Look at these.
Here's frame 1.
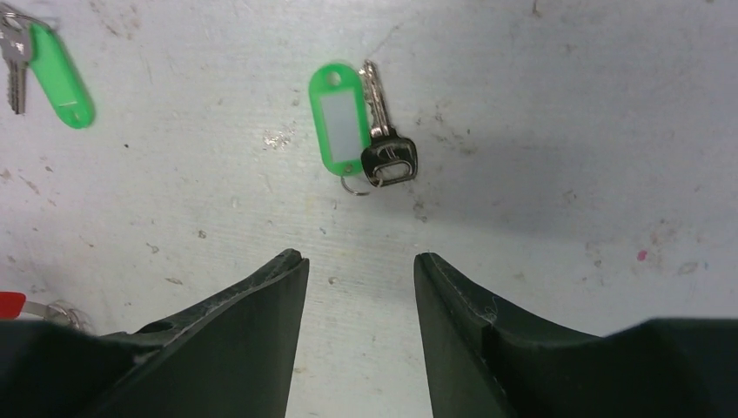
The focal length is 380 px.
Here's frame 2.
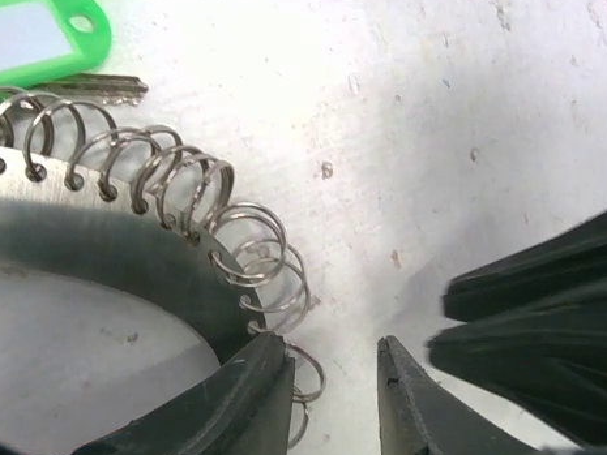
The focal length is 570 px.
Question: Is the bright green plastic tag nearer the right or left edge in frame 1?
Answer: left

